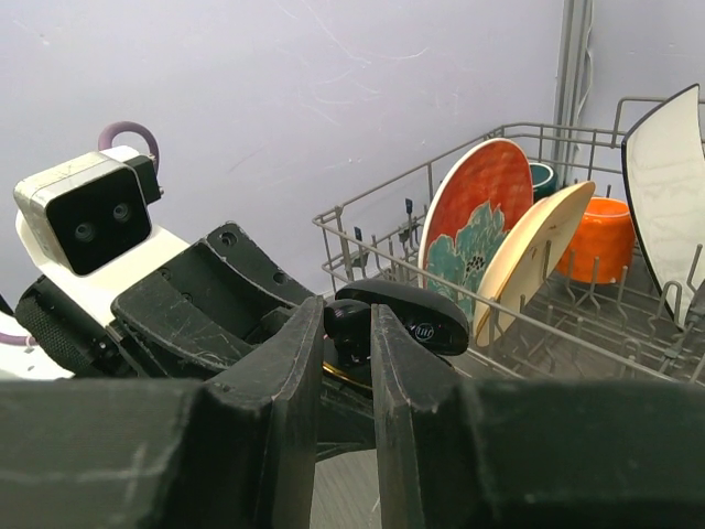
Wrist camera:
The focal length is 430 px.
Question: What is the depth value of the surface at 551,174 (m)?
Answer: That's 0.616 m.

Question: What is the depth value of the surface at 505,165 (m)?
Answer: That's 0.480 m.

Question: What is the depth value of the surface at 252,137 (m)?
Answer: That's 0.582 m.

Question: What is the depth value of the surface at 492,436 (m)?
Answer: That's 0.038 m.

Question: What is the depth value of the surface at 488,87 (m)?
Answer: That's 0.705 m.

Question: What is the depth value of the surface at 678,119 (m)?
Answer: That's 0.481 m.

